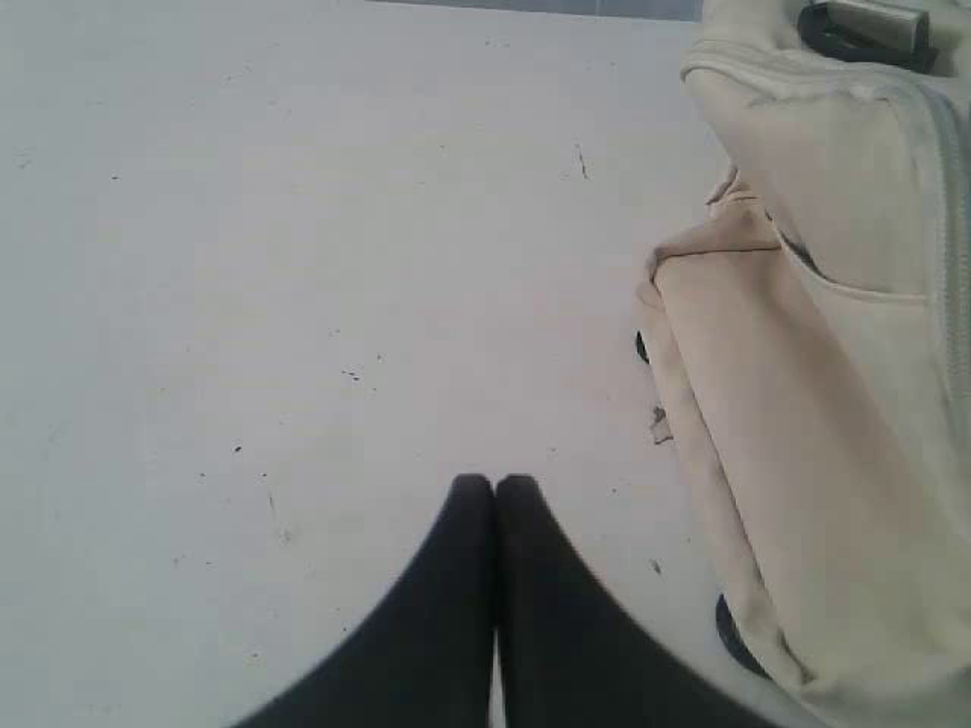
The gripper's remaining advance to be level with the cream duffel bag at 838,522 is 101 mm.
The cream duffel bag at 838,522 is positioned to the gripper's right.
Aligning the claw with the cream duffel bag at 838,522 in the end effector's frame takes 111 mm to the right and 69 mm down.
